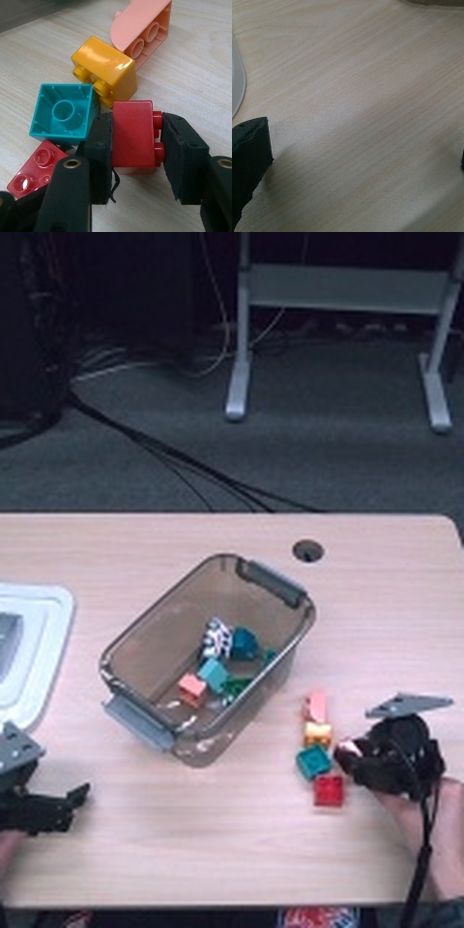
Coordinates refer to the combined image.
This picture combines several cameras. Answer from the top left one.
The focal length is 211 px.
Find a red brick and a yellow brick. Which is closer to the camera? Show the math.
Red brick: pixel (133, 132), depth: about 9.0 cm
Yellow brick: pixel (105, 66), depth: about 11.2 cm
Compare the depths: 9.0 < 11.2
Answer: red brick
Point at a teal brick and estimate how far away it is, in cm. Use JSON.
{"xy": [64, 113], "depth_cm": 12.5}
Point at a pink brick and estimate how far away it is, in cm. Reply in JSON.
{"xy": [147, 24], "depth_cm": 12.0}
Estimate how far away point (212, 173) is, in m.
0.064
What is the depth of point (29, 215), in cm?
6.1
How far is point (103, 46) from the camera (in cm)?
11.7
